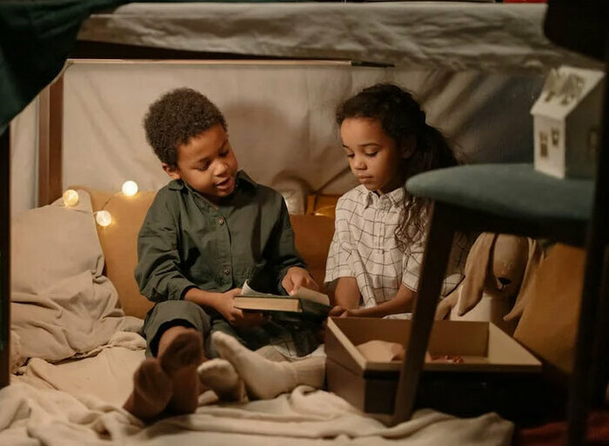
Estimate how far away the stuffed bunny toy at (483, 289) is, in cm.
178.4
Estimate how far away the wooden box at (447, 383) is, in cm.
146.5
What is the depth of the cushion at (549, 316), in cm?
162.7
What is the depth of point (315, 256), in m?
2.19
